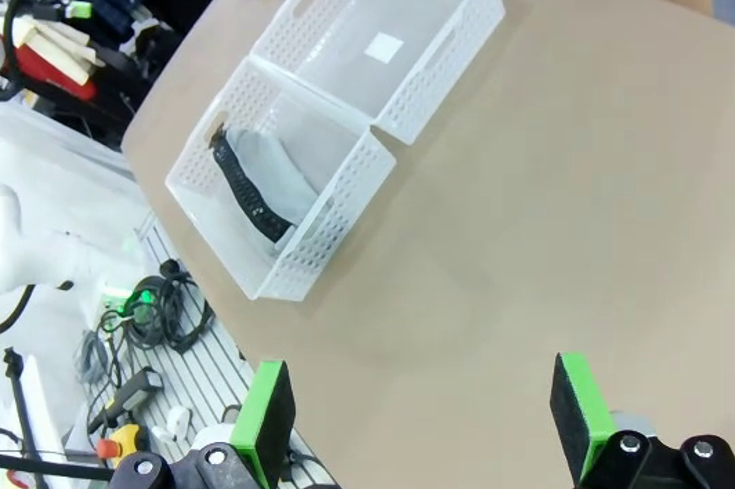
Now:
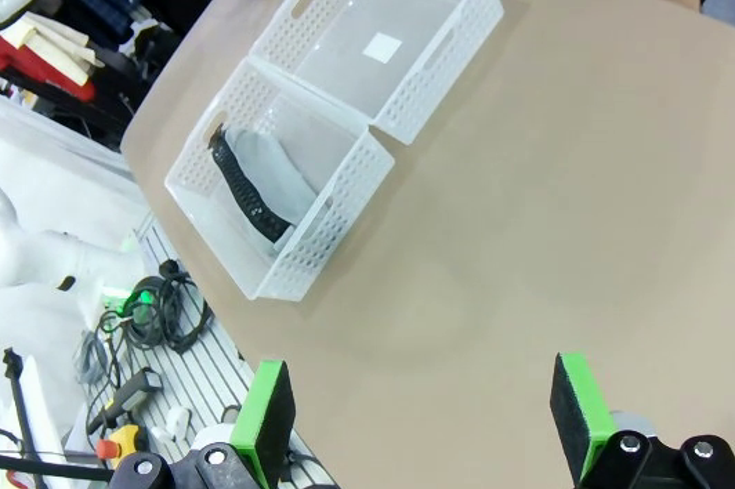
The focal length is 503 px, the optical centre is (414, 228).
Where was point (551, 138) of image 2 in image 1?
[553, 139]
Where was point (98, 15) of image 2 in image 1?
[99, 15]
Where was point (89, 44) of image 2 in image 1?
[89, 44]
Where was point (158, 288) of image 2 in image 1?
[158, 287]
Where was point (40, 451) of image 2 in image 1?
[41, 450]
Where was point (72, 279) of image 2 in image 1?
[72, 280]
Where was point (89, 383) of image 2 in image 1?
[89, 382]
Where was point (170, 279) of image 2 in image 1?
[171, 279]
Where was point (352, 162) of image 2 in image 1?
[354, 162]
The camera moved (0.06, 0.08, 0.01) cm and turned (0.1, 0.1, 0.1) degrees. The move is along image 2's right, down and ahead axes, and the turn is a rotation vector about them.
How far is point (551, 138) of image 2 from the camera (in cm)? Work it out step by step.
In image 1: (553, 139)
Lens distortion: small
Corrected for the turn = (553, 139) rotated by (-0.1, -0.1, -0.1) degrees = (552, 140)
Shift in y = 140 − 138 = 2 px, too small to triangulate
Depth ≈ 46.1 cm
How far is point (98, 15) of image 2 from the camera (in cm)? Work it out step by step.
In image 1: (99, 15)
Lens distortion: too large to triangulate
Depth ≈ 153.2 cm
